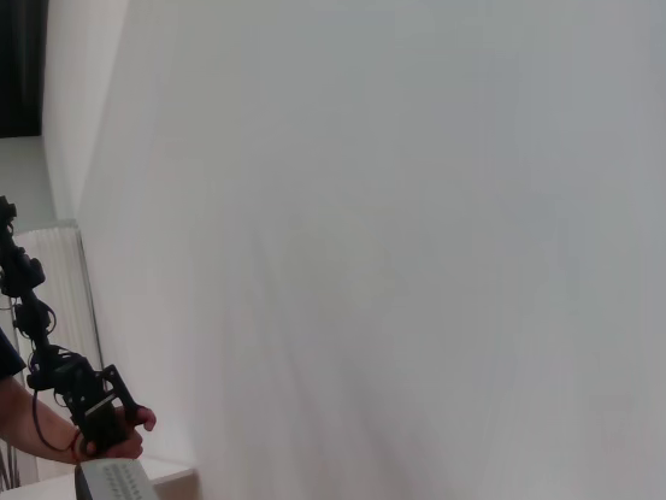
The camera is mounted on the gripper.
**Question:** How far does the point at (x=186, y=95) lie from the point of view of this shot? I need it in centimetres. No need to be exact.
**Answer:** 129 cm

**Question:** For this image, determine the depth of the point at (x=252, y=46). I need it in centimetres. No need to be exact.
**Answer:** 99 cm

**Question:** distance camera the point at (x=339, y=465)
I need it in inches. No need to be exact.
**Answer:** 36 in

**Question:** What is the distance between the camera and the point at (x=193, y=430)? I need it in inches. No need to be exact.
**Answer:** 60 in

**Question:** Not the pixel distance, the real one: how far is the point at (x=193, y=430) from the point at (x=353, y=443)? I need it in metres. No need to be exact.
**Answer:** 0.74 m

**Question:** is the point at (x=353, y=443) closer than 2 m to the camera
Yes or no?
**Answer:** Yes

